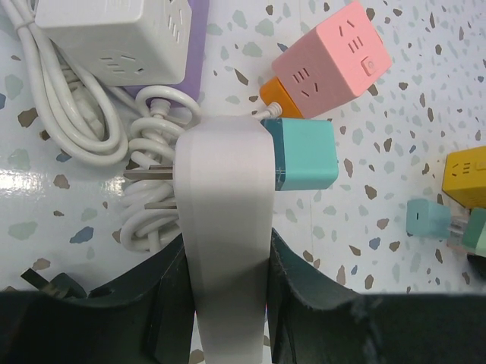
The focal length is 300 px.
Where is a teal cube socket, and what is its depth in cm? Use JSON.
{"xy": [304, 155], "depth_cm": 16.9}
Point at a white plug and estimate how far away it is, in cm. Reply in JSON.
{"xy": [225, 197], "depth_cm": 8.6}
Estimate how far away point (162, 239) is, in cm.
20.4
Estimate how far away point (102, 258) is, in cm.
20.7
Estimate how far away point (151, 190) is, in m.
0.186
